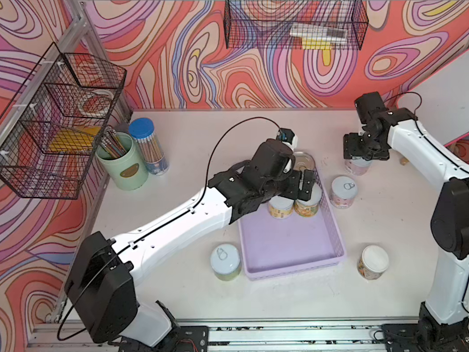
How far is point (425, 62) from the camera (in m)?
1.113
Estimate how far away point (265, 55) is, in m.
1.098
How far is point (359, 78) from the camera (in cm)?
116.0
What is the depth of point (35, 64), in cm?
74.1
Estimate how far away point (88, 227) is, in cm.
98.4
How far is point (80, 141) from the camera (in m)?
0.732
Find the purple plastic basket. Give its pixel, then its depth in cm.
(271, 246), 90.3 cm
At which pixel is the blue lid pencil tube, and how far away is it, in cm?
(142, 130), 90.7 cm
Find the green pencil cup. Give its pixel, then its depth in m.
(120, 157), 0.915 m
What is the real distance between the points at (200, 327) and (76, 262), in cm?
43.4
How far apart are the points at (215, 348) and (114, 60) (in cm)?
90.2
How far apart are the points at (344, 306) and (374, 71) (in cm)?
75.8
